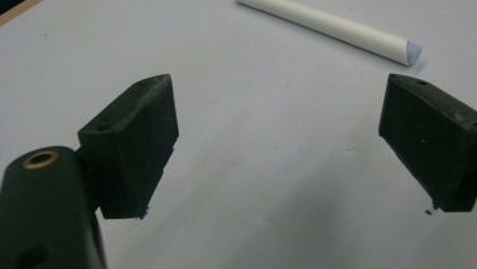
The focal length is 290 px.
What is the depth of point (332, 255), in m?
0.113
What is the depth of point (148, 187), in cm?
8.3
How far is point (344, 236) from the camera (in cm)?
11.6
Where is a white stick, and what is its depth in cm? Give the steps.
Pixel: (324, 20)
Opposite edges: (322, 33), (329, 13)
Span in the image = sqrt((329 - 322)^2 + (33 - 13)^2) = 21 px
Physical span: about 1.3 cm
Distance from the camera = focal length * physical span / span in the image = 290 * 1.3 / 21 = 18.0 cm
